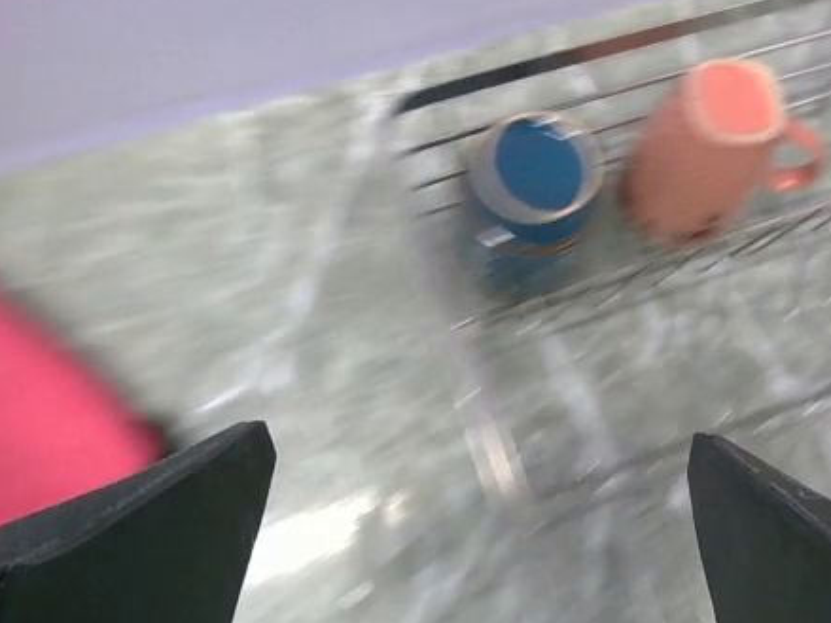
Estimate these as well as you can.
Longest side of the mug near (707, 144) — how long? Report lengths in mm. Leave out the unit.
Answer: 93
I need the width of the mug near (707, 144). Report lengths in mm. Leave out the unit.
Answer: 63
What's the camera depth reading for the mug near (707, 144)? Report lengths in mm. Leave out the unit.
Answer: 317
